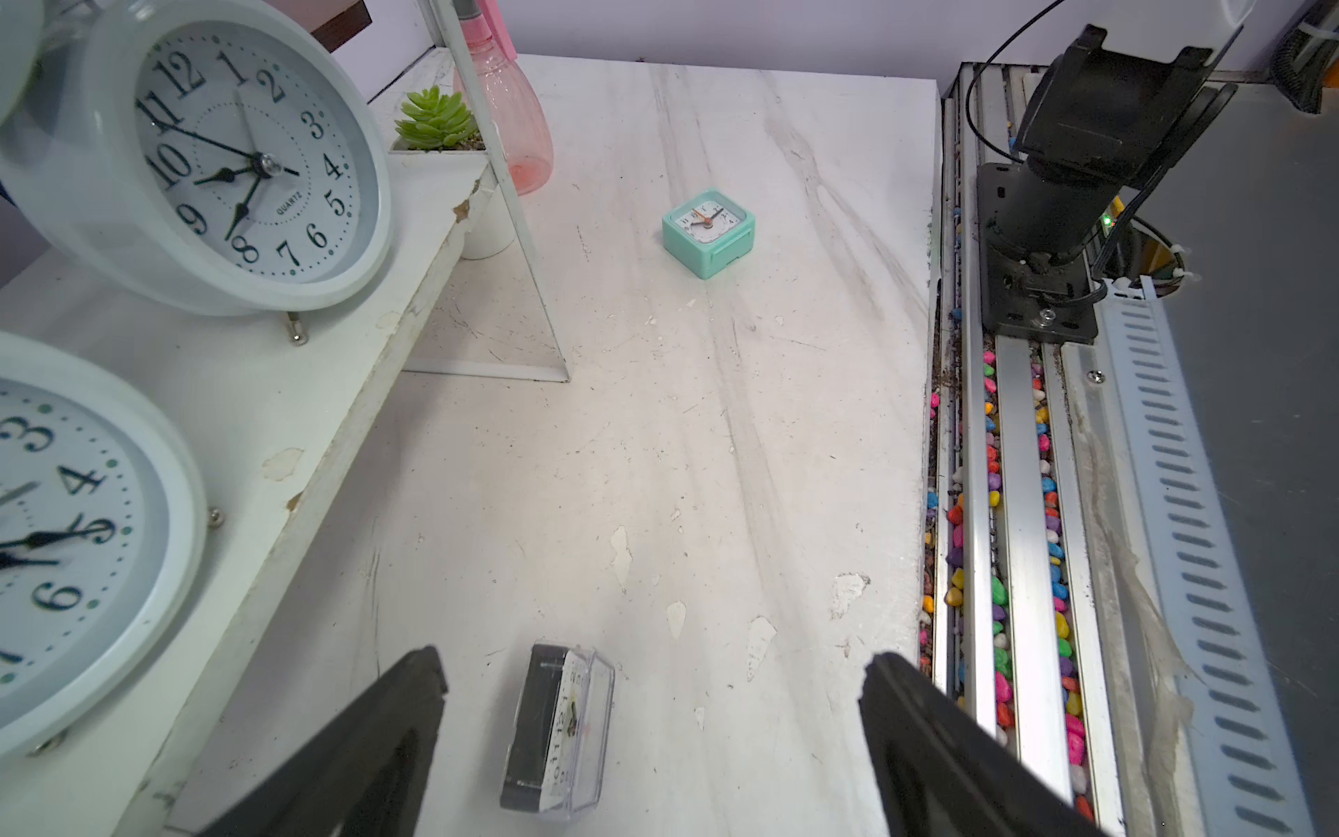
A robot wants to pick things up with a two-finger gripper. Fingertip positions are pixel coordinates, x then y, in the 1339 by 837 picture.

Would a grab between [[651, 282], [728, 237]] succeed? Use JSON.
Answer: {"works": false, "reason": "finger_hits_object"}

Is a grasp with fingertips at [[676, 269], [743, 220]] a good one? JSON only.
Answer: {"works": true}

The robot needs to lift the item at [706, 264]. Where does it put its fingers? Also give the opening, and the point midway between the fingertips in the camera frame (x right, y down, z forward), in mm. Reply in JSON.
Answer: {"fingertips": [[660, 230], [728, 275]], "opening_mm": 87, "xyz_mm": [30, -135, 420]}

